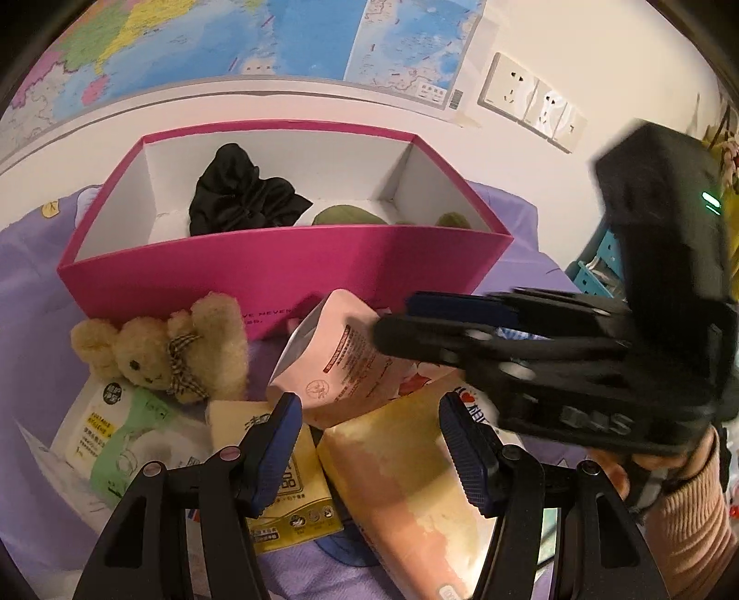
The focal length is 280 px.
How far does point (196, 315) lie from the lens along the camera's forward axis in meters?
0.116

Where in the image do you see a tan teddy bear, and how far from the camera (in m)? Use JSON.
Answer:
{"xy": [170, 350], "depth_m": 0.120}

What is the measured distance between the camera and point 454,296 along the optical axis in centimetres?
14.9

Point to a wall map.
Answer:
(230, 36)

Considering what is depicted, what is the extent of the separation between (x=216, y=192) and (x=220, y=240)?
139 millimetres

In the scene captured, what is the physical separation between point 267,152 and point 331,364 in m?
0.221

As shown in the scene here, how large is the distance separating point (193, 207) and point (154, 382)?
15.1cm

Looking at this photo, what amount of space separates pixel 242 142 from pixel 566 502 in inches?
12.58

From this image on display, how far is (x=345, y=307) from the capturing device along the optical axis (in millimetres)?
138

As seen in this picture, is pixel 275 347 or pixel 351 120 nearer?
pixel 275 347

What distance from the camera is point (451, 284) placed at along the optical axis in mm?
205

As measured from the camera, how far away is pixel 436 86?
240 millimetres

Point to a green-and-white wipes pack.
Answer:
[120,443]

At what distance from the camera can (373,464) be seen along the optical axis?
0.106 metres

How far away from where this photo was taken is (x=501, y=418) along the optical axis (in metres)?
0.074

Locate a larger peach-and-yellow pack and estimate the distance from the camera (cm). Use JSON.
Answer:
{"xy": [407, 484], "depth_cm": 10.1}

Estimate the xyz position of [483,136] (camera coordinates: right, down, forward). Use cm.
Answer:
(15.7, -26.3, 31.1)

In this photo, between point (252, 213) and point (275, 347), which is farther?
point (252, 213)

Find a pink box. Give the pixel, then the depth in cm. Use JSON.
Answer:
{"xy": [276, 273], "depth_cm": 13.9}

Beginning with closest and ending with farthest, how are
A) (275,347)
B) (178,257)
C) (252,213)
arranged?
(178,257)
(275,347)
(252,213)

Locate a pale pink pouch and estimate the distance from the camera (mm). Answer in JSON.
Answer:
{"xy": [342, 364], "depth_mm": 140}

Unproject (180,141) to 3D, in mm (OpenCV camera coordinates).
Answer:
(-173, -167, 174)

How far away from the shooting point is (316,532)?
9.8cm
